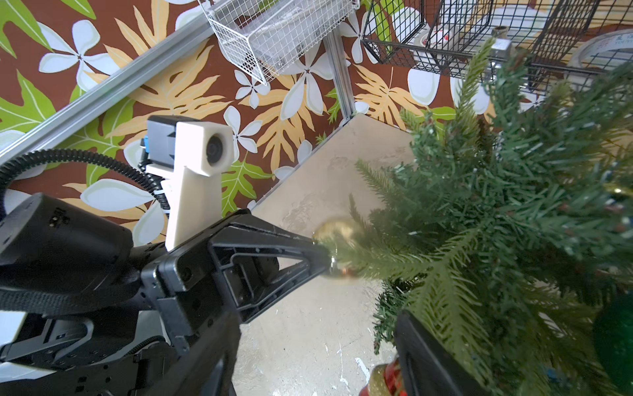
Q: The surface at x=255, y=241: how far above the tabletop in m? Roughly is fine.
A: 0.37 m
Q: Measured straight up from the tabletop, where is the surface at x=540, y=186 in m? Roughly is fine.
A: 0.34 m
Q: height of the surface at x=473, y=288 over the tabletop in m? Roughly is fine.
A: 0.32 m
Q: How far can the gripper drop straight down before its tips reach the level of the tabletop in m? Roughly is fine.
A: 0.38 m
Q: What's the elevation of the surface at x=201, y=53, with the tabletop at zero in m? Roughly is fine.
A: 0.36 m
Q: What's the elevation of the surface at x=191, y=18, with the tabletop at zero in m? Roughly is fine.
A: 0.42 m
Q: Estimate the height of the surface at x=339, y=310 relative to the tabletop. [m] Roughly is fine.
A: 0.00 m
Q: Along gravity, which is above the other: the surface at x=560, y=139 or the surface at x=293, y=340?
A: the surface at x=560, y=139
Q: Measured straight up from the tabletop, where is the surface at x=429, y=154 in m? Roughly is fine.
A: 0.37 m
